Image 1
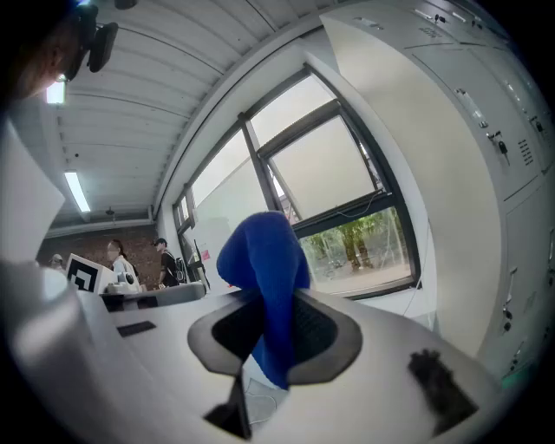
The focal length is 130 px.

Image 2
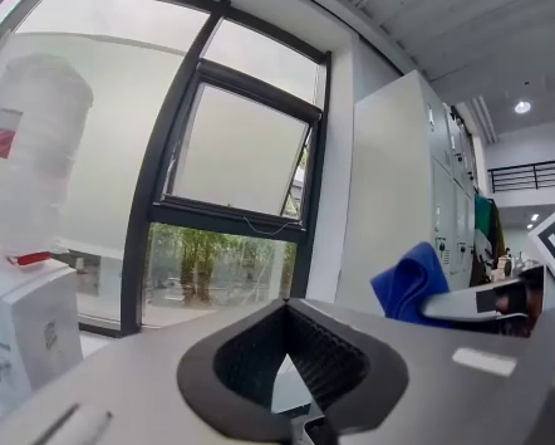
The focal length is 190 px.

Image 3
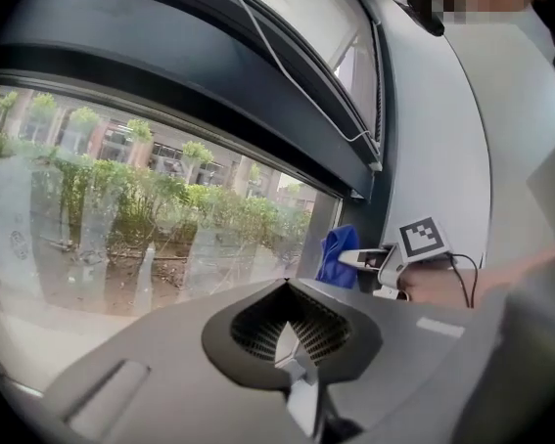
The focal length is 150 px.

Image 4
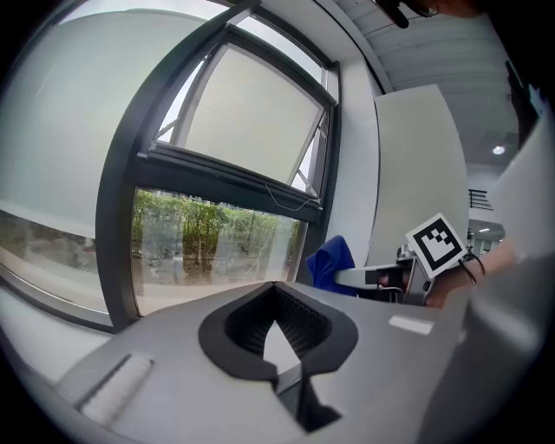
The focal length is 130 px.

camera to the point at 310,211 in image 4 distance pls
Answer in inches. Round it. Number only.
28
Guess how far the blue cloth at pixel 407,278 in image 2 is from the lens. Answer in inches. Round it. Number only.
7
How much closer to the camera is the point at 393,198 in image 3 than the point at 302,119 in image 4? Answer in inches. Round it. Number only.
18
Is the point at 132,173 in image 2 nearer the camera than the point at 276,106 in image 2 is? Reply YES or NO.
YES.
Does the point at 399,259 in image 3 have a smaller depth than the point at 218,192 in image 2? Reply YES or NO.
YES.
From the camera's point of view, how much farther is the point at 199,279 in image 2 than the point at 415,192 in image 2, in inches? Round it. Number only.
19
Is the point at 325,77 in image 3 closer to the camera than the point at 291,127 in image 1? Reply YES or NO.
YES.
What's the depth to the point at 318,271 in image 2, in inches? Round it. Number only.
42
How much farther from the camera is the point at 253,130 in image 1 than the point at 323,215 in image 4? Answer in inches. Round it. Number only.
23
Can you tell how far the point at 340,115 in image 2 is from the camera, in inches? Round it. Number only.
43
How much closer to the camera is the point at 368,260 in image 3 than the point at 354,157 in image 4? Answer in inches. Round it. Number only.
17
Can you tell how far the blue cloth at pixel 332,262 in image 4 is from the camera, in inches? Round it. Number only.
7
